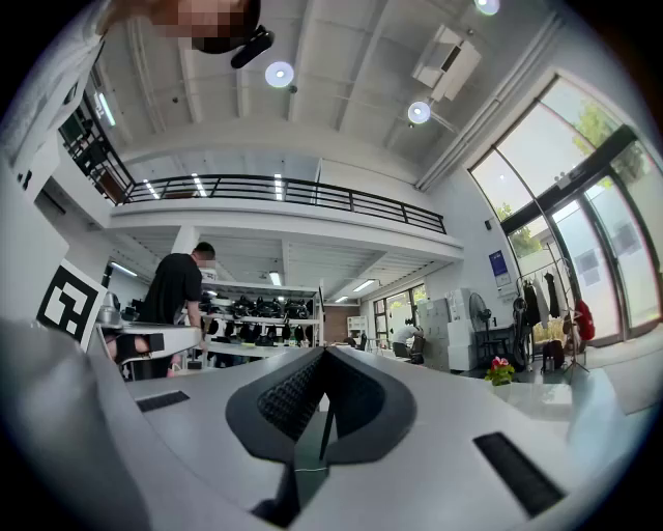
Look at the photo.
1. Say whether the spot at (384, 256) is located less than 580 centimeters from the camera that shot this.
Yes
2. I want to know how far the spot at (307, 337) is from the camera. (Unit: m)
2.394 meters
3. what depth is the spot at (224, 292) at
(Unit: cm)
234.7 centimeters
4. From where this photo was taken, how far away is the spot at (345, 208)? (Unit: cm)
287.9 centimeters
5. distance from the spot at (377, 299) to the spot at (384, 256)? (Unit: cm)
345.7 centimeters
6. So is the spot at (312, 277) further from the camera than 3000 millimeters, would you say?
Yes
